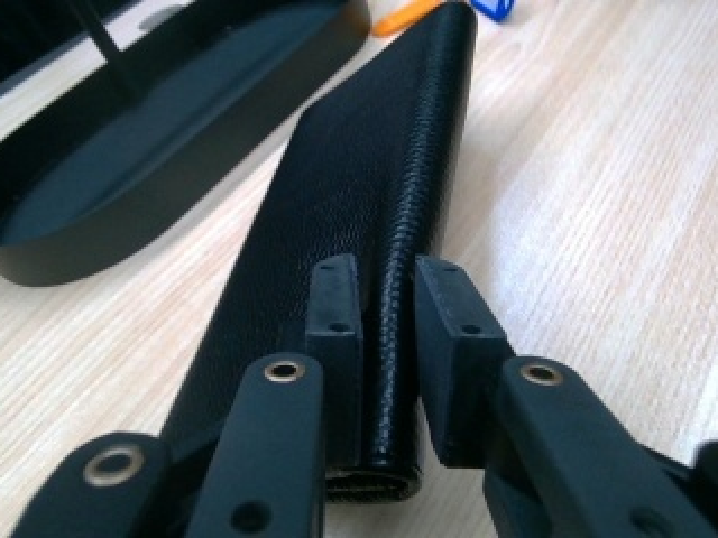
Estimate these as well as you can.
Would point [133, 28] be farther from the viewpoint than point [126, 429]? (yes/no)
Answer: yes
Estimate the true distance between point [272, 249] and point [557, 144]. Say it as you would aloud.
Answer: five inches
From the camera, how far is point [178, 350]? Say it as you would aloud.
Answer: seven inches
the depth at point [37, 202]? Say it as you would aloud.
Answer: twelve inches
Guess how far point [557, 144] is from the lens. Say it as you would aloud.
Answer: eight inches
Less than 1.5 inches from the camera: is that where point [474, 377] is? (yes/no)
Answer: no
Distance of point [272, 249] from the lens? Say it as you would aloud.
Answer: seven inches
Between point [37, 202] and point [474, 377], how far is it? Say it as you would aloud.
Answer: twelve inches
